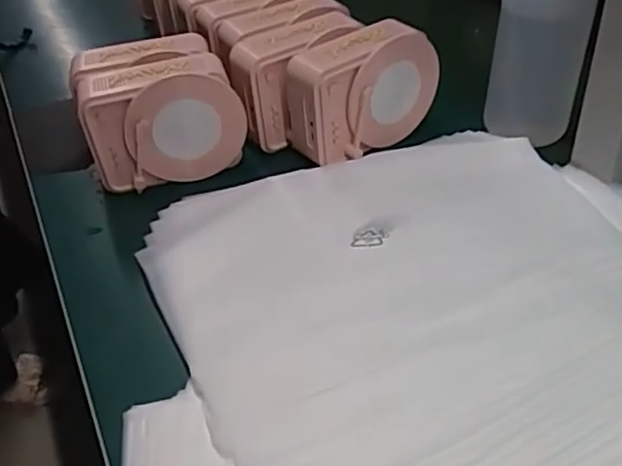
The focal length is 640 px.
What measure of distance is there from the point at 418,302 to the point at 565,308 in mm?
90

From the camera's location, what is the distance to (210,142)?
1.836ft

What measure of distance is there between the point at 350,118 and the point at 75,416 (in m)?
1.05

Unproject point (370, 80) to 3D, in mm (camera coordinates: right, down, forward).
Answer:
(51, -130, 541)

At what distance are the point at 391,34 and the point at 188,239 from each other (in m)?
0.24

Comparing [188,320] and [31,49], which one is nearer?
[188,320]

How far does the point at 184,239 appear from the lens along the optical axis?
1.679 feet

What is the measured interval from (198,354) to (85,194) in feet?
0.79

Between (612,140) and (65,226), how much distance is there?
44.6 cm

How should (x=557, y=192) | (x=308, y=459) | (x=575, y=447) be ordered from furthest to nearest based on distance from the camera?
(x=557, y=192) > (x=308, y=459) > (x=575, y=447)

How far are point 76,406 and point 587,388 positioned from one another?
1.20 m

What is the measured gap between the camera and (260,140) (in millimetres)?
597

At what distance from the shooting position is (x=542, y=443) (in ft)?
1.03

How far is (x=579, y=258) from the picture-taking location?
0.43 meters

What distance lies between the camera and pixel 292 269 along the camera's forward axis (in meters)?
0.46

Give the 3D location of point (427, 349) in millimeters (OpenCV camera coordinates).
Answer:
(71, 71, 389)

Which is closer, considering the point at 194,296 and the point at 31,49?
the point at 194,296

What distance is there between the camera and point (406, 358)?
38.5 cm

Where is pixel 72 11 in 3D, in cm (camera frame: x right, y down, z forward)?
(-54.0, -50.2, 144.5)

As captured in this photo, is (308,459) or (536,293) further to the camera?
(536,293)

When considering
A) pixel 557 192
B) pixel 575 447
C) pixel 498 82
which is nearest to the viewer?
pixel 575 447

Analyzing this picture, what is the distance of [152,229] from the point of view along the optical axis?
53.1 cm

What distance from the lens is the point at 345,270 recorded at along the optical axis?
1.514 ft
